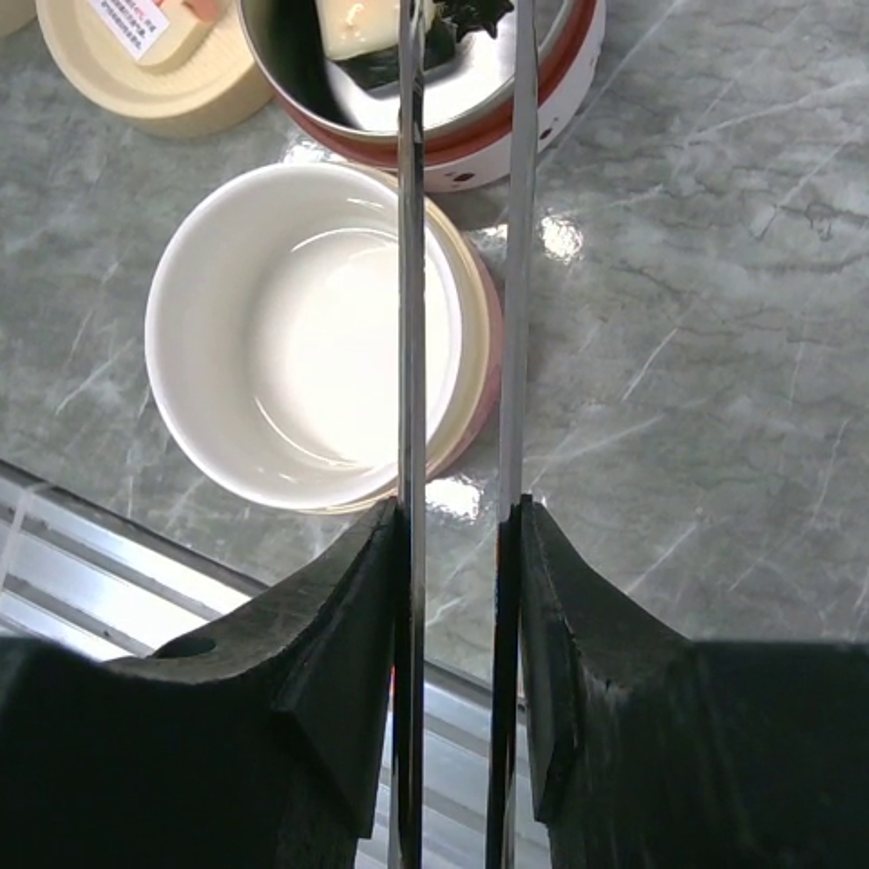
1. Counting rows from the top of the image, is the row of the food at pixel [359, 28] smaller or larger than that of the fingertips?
smaller
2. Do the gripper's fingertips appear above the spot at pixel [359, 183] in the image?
no
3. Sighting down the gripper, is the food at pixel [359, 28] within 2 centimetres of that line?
no
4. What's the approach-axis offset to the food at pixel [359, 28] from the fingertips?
~17.6 centimetres
